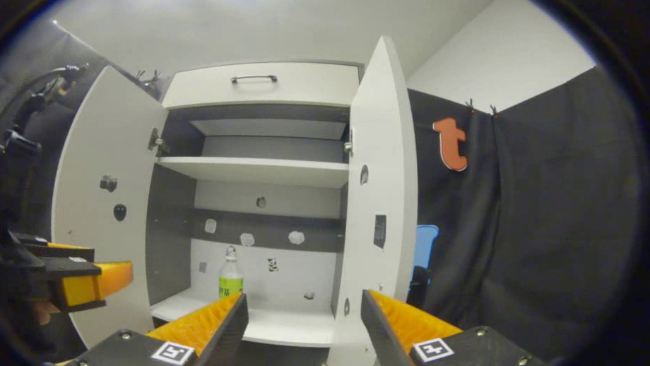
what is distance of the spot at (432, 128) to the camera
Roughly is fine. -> Roughly 90 cm.
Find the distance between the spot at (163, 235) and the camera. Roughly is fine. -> Roughly 48 cm.
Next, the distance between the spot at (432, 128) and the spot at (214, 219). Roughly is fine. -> Roughly 97 cm.
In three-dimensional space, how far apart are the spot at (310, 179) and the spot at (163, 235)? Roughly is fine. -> Roughly 45 cm.
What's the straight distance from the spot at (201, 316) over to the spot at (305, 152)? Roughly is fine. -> Roughly 68 cm.
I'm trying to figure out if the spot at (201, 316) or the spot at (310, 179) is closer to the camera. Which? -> The spot at (201, 316).
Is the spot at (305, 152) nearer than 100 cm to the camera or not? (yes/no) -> Yes.
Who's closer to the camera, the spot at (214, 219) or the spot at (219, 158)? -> The spot at (219, 158).
